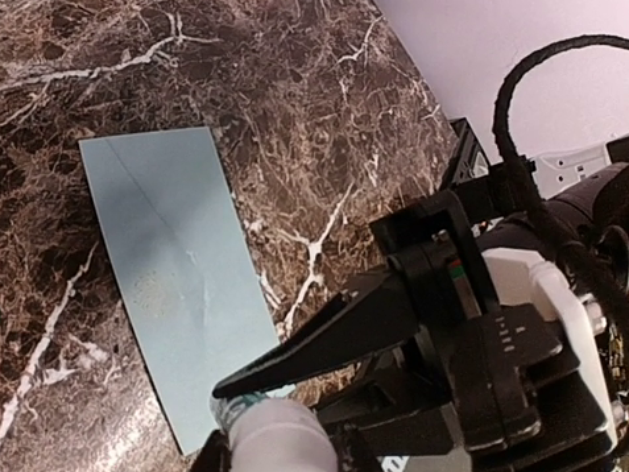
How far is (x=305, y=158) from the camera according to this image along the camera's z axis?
1.380ft

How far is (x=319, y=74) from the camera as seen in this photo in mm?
470

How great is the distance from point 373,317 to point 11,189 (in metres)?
0.219

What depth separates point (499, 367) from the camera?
0.241 feet

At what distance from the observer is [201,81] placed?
0.349m

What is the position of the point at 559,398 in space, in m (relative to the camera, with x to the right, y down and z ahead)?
(0.044, 0.029, 0.070)

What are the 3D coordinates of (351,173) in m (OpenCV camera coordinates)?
(0.039, -0.065, 0.469)

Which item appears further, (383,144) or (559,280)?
(383,144)

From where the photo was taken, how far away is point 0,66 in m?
0.226

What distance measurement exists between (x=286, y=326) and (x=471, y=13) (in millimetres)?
577

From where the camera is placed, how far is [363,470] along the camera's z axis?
7.6 centimetres

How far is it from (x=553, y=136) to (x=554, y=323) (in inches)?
30.44

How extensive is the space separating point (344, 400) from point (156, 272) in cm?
16.2

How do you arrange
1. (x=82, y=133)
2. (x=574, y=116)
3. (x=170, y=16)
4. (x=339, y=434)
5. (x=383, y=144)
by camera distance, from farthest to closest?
(x=574, y=116) → (x=383, y=144) → (x=170, y=16) → (x=82, y=133) → (x=339, y=434)

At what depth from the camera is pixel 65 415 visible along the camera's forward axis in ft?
0.726

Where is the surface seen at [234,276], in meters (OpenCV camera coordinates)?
(-0.059, 0.030, 0.331)

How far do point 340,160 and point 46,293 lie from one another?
1.035 feet

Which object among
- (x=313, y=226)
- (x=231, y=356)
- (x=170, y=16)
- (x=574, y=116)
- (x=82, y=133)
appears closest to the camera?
(x=82, y=133)

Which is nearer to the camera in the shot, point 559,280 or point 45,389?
point 559,280

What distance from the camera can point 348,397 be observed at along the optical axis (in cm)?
18.0

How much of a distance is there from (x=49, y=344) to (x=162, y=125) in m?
0.175

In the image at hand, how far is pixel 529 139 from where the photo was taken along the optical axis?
752 mm

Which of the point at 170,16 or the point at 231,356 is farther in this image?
the point at 170,16
